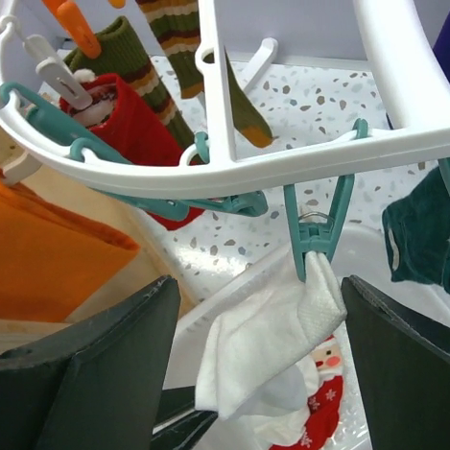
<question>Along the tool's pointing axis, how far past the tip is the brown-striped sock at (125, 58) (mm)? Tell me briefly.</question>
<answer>Roughly 251 millimeters ahead of the tips.</answer>
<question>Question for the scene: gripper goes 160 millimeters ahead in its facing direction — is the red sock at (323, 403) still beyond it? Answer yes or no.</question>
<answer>no</answer>
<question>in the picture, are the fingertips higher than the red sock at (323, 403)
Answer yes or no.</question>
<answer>Yes.</answer>
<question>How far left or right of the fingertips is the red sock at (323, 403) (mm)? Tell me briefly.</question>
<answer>Just about 85 millimeters to the right.</answer>
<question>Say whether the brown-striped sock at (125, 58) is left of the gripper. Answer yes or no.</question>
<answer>yes</answer>
